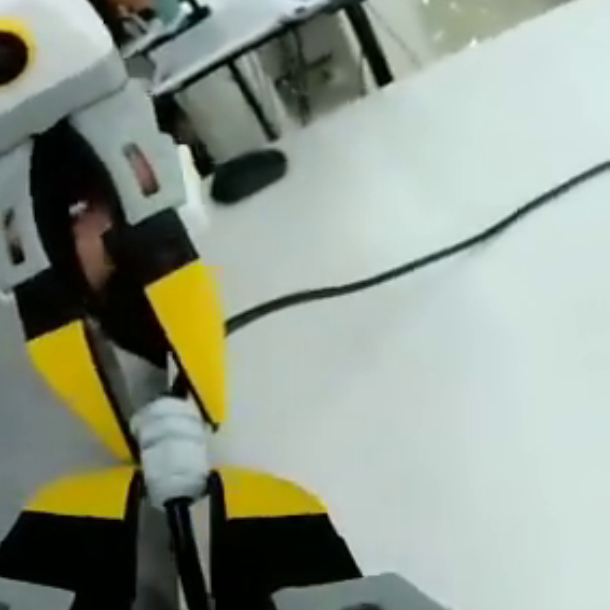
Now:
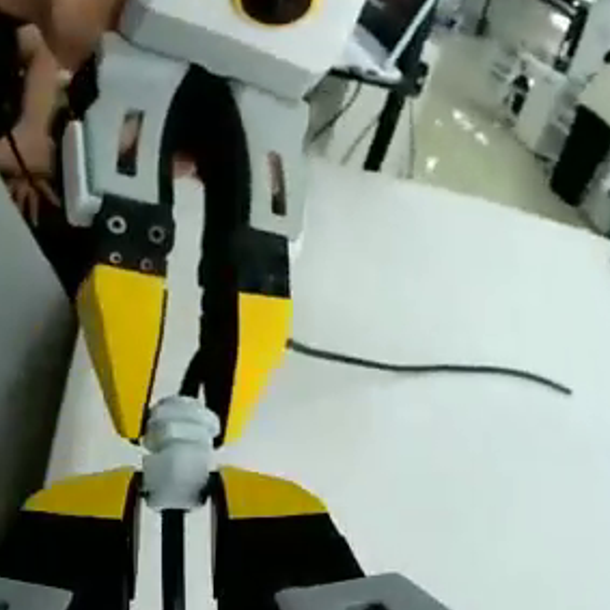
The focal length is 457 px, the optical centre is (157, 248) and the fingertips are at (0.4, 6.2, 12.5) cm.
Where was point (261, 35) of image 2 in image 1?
[23, 86]
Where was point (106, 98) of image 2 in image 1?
out of view
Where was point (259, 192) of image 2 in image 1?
[128, 189]
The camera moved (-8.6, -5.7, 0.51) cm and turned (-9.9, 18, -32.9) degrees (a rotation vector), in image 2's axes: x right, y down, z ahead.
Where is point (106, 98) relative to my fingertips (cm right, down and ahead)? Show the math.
Same point in image 1: out of view, so can't triangulate
Estimated depth ≈ 14.3 cm
Right of the camera ≈ -1.7 cm
Down from the camera ≈ -4.9 cm
From the fingertips = (right, down, depth) − fingertips = (-1.7, -4.9, 14.3) − (0.4, 6.2, 12.5) = (-2.1, -11.1, 1.8) cm
Between the fingers? no
